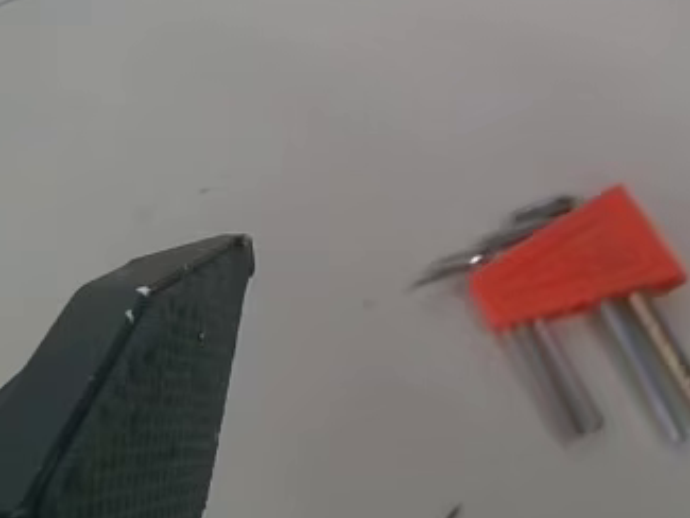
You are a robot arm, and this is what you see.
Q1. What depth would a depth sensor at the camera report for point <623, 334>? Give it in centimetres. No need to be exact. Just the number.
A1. 19

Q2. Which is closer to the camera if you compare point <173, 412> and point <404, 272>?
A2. point <173, 412>

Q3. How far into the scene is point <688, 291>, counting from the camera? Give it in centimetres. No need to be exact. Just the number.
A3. 20

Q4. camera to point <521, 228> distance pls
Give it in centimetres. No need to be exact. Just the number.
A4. 21

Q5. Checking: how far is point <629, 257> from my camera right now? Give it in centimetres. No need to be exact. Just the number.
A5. 20

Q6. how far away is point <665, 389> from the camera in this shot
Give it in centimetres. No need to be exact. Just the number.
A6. 18

